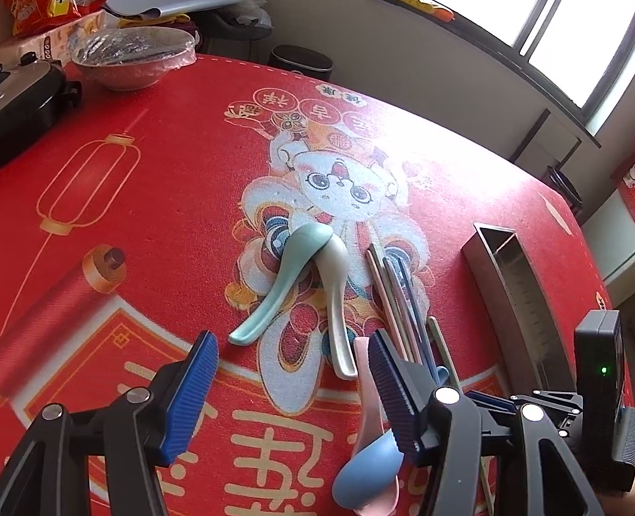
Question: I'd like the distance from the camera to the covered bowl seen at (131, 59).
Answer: 30.2 centimeters

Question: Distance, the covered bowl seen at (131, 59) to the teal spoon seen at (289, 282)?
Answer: 36.7 centimeters

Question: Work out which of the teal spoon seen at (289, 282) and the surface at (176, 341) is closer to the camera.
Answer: The surface at (176, 341)

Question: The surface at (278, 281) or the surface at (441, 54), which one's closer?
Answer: The surface at (278, 281)

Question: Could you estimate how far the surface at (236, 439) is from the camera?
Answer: 18.1 centimeters

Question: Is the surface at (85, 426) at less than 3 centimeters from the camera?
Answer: No

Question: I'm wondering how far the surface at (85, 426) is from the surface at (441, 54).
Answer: 144.4 centimeters

